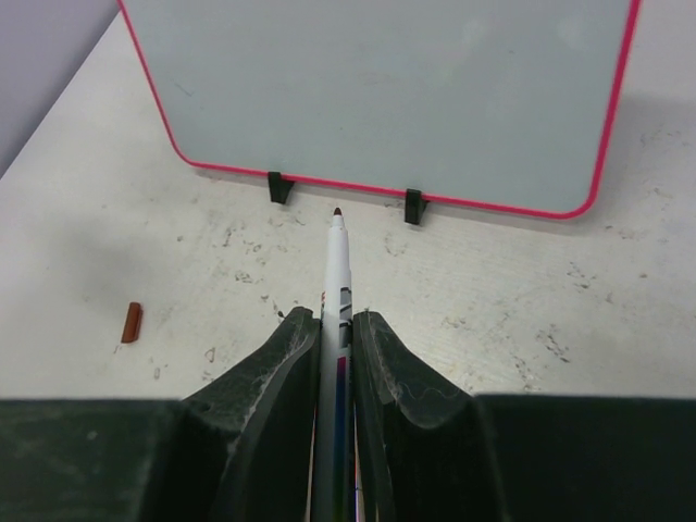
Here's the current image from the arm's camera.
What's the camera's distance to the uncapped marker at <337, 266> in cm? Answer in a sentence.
In camera coordinates, the uncapped marker at <337, 266> has a depth of 15.8 cm.
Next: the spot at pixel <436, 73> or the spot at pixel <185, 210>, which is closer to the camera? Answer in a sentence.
The spot at pixel <436, 73> and the spot at pixel <185, 210> differ in depth, and the closer of them is the spot at pixel <436, 73>.
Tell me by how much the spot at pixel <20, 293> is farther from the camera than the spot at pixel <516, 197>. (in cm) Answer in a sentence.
Depth-wise, the spot at pixel <20, 293> exceeds the spot at pixel <516, 197> by 19.1 cm.
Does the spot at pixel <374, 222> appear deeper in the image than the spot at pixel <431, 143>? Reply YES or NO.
YES
